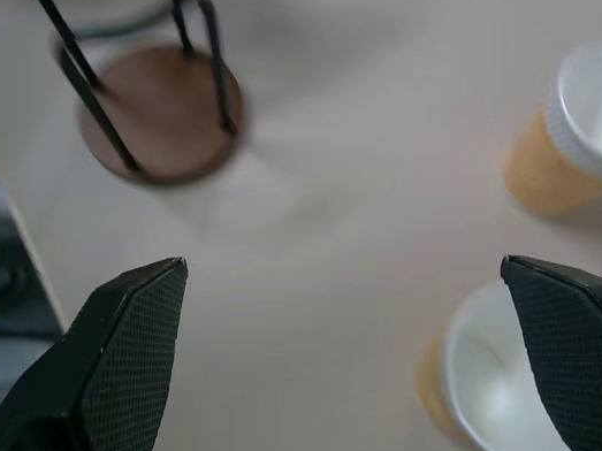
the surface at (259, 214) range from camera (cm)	28.1
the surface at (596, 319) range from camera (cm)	7.2
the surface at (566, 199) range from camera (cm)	26.8
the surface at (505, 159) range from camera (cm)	29.7
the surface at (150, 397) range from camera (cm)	7.7
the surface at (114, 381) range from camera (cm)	6.5
